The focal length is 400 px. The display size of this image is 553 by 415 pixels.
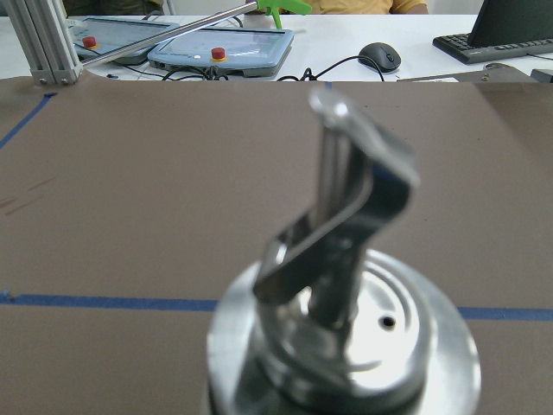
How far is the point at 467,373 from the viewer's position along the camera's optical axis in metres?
0.183

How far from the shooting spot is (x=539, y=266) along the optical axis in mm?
329

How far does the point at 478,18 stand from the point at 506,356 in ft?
1.653

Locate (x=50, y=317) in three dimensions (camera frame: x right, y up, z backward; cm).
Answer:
(-16.9, -8.3, -29.7)

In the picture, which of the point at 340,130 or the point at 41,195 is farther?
the point at 41,195

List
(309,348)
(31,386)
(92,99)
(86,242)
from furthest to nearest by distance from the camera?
(92,99) → (86,242) → (31,386) → (309,348)

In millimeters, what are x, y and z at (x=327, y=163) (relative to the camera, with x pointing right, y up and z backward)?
(18, 15, -143)

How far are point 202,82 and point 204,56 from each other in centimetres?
29.2

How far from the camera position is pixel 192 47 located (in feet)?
2.971

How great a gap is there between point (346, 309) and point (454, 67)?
862mm

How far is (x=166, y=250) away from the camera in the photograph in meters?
0.348

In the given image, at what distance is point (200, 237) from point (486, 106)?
42.6 centimetres

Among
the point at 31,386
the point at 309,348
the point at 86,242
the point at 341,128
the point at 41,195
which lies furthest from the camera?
the point at 41,195

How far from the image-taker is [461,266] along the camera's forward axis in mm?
331

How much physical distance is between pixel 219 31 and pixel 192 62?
19.5 cm

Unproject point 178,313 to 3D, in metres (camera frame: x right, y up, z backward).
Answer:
(-0.074, -0.080, -0.300)

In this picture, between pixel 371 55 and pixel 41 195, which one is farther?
pixel 371 55

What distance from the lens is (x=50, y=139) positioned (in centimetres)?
48.7

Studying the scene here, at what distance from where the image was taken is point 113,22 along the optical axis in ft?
3.434

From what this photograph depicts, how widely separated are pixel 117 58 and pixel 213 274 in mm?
741

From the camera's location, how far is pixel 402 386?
0.523 ft

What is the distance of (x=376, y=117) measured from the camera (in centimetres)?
52.0

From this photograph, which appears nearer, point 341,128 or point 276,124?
point 341,128
